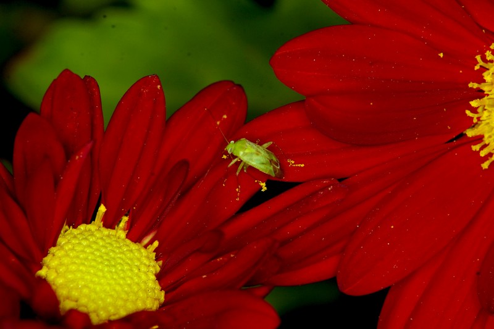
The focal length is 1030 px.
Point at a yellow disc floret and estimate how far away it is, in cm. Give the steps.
Location: (102, 272)
Opposite edges: (47, 255), (163, 293)
Apparent size = sqrt((163 - 47)^2 + (293 - 255)^2) = 122 px
True size ≈ 1.1 cm
Depth = focal length * true size / apparent size = 1030 * 1.1 / 122 = 9.3 cm
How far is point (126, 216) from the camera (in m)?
0.102
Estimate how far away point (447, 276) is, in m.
0.103
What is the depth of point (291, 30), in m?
0.115
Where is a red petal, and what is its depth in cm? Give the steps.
Location: (320, 146)
Opposite edges: (236, 133), (442, 142)
Apparent size = sqrt((442 - 236)^2 + (142 - 133)^2) = 206 px
True size ≈ 2.1 cm
Depth = focal length * true size / apparent size = 1030 * 2.1 / 206 = 10.5 cm
